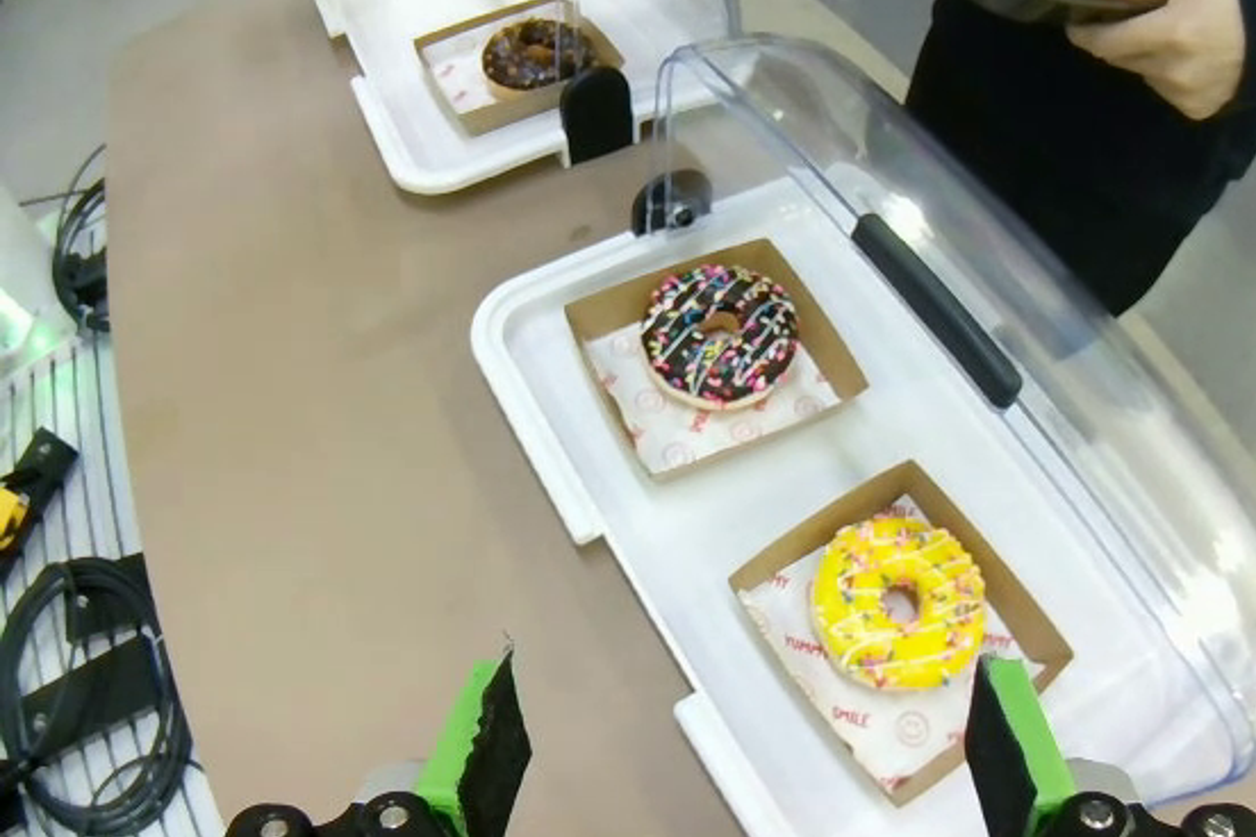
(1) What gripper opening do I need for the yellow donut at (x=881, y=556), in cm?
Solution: About 9.0 centimeters.
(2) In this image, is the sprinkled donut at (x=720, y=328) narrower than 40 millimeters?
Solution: Nope.
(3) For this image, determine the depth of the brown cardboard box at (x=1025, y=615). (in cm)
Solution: About 41.7 centimeters.
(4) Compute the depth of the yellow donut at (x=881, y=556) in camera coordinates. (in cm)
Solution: About 41.9 centimeters.
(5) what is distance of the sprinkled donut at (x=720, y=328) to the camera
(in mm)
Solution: About 480 millimeters.
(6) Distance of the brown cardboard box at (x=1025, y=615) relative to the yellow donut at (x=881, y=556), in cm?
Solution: About 8.7 centimeters.
